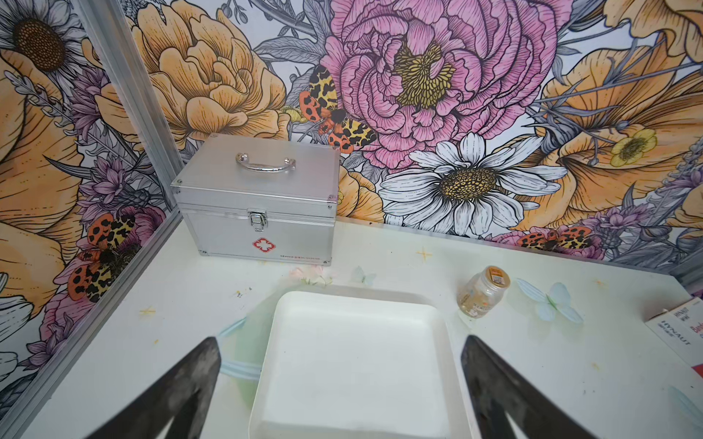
The white storage tray is at a depth of 37 cm.
The real width of the silver case is roughly 25 cm.
The camera is separated from the silver case by 38 cm.
